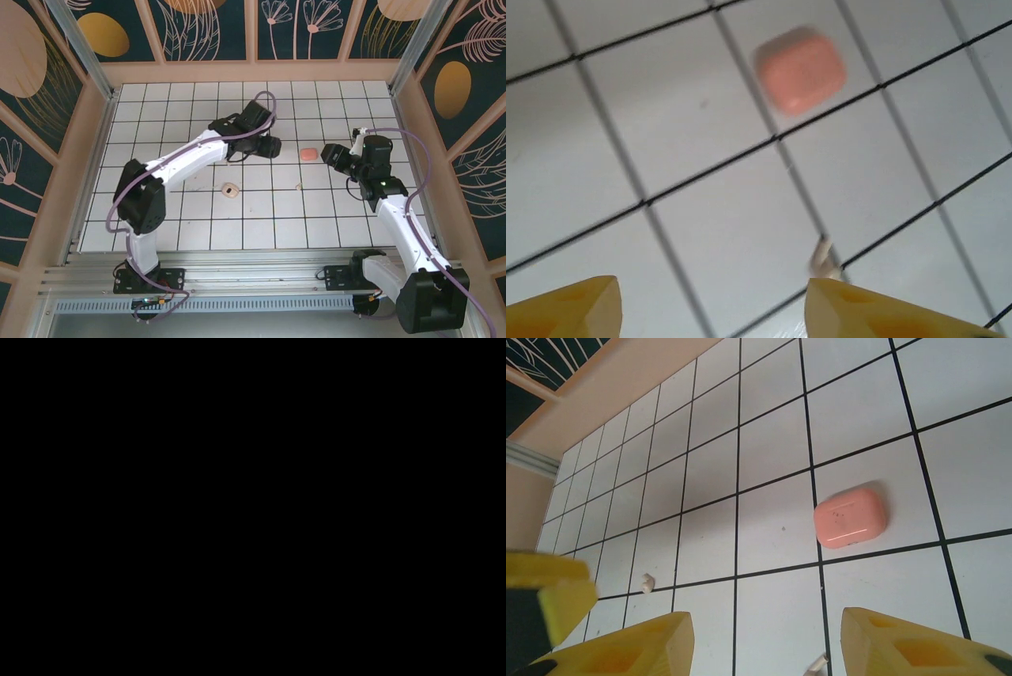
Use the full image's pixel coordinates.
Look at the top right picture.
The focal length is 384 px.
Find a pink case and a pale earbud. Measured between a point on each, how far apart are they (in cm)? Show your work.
Pink case: at (799, 69), depth ~ 25.4 cm
Pale earbud: at (820, 254), depth ~ 26.0 cm
Offset in the image plane ~ 12.6 cm
Depth offset = 26.0 - 25.4 = 0.6 cm
Distance = sqrt(offset in the image plane**2 + depth offset**2) = sqrt(12.6**2 + 0.6**2) = 12.6 cm
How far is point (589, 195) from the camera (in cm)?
22.9
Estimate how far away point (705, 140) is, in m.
0.252
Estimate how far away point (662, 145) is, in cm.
24.4
